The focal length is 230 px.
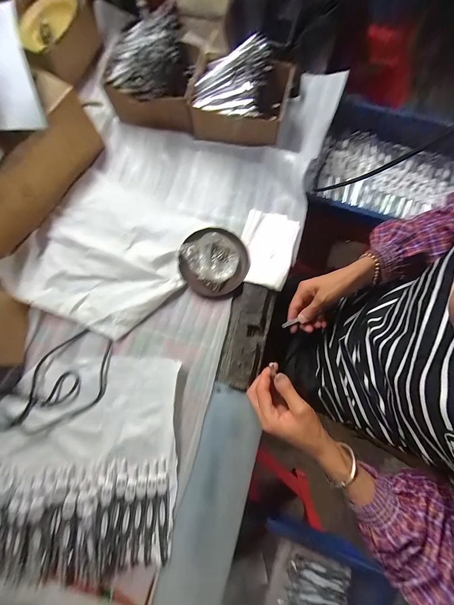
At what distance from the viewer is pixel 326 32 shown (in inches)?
17.54

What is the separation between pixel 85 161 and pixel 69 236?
0.14m

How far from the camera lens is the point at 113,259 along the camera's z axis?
15.80 inches

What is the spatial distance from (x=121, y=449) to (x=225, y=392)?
17.6cm

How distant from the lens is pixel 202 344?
14.75 inches

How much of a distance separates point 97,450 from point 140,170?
18.61 inches

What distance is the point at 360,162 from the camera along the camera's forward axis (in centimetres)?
57.1

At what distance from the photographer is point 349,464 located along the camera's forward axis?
281mm

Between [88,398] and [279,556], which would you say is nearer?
[88,398]

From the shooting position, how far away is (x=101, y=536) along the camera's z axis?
32.2 cm

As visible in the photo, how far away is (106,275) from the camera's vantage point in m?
0.40

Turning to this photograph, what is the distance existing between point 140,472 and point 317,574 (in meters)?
0.41

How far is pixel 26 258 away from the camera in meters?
0.39

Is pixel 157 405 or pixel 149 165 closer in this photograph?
pixel 157 405

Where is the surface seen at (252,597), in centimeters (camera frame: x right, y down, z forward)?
(4.7, 54.9, 43.5)

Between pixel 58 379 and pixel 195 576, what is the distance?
0.34 metres

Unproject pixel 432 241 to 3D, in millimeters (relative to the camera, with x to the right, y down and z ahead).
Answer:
(305, -90, 346)

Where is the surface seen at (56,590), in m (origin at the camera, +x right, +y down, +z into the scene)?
(-0.237, 0.402, 0.325)

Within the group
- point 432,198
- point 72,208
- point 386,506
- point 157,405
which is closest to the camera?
point 386,506

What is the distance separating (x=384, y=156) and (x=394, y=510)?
72.5 centimetres

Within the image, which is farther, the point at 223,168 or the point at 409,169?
the point at 409,169

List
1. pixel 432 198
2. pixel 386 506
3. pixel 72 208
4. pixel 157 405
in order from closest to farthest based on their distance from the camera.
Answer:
pixel 386 506 → pixel 157 405 → pixel 72 208 → pixel 432 198

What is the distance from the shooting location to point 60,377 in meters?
0.37
